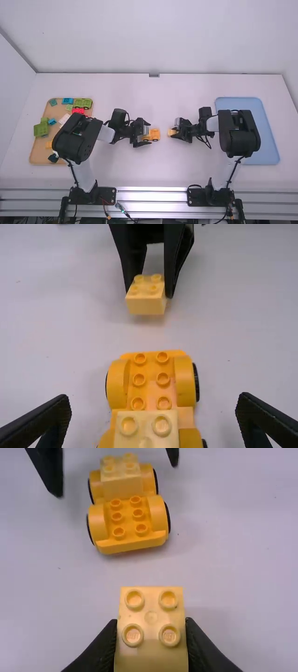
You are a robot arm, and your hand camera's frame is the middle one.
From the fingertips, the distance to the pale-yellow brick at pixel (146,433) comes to 0.6in.
